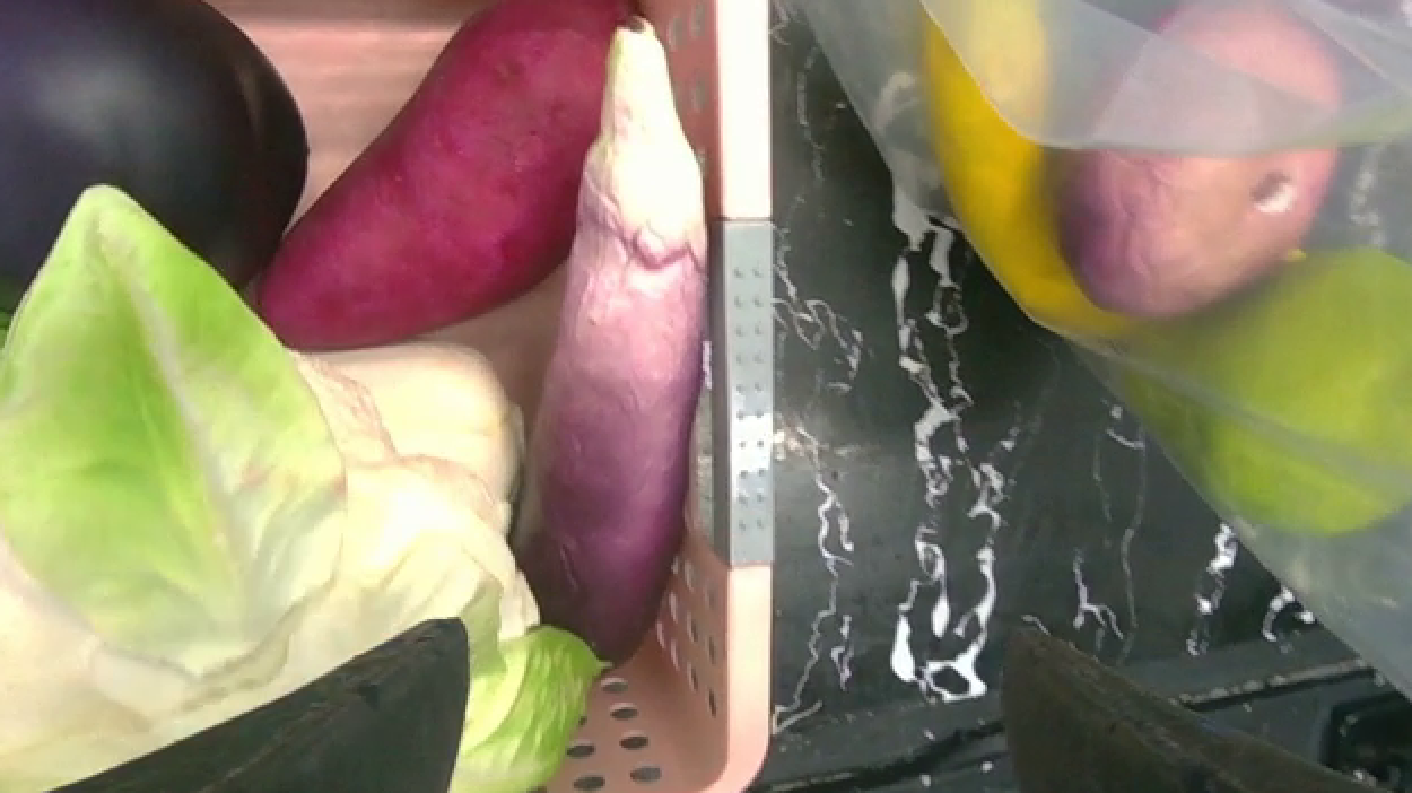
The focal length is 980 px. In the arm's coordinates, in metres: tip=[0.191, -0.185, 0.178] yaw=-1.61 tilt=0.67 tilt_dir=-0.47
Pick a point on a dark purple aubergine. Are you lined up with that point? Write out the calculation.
Dark purple aubergine: at (7, 93)
Going straight down, the gripper lands at: (619, 511)
Offset right in the picture ~ -0.107 m
Offset up in the picture ~ 0.087 m
Picture right, in the arm's axes = (cos(yaw), sin(yaw)) = (cos(-1.61), sin(-1.61)) = (-0.039, -0.999)
Picture up, in the arm's axes = (-sin(yaw), cos(yaw)) = (0.999, -0.039)
Move = offset right * picture right + offset up * picture up = -0.107 * (-0.039, -0.999) + 0.087 * (0.999, -0.039) = (0.091, 0.104) m
Target = tip + move = (0.191, -0.185) + (0.091, 0.104) = (0.282, -0.081) m
Distance to move = sqrt(0.091**2 + 0.104**2) = 0.138 m
Lined up (within 0.02 m)? 0.138 >= 0.02, so no
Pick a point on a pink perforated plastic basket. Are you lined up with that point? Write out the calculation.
Pink perforated plastic basket: at (674, 737)
Going straight down, the gripper lands at: (619, 511)
Offset right in the picture ~ 0.015 m
Offset up in the picture ~ -0.067 m
Picture right, in the arm's axes = (cos(yaw), sin(yaw)) = (cos(-1.61), sin(-1.61)) = (-0.039, -0.999)
Picture up, in the arm's axes = (-sin(yaw), cos(yaw)) = (0.999, -0.039)
Move = offset right * picture right + offset up * picture up = 0.015 * (-0.039, -0.999) + (-0.067) * (0.999, -0.039) = (-0.068, -0.012) m
Target = tip + move = (0.191, -0.185) + (-0.068, -0.012) = (0.123, -0.197) m
Distance to move = sqrt((-0.068)**2 + (-0.012)**2) = 0.069 m
Lined up (within 0.02 m)? 0.069 >= 0.02, so no
